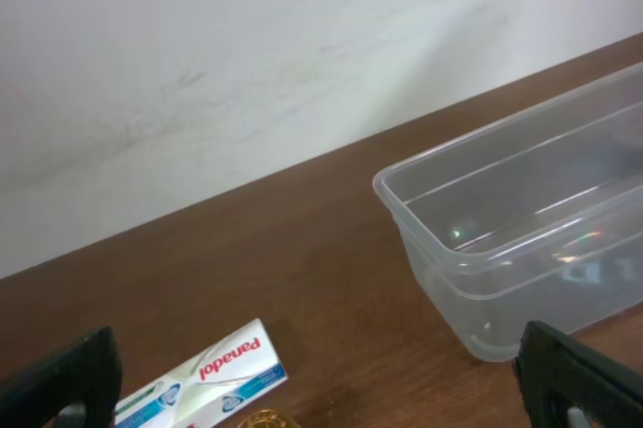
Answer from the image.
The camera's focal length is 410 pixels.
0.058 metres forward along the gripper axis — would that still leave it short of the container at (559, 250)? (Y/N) Y
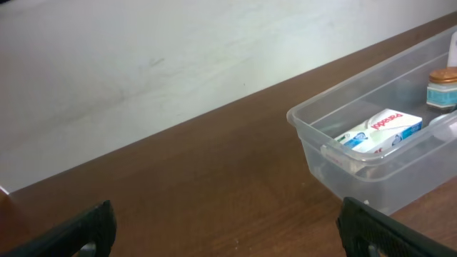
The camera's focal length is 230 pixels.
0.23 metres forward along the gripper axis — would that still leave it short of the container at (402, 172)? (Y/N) N
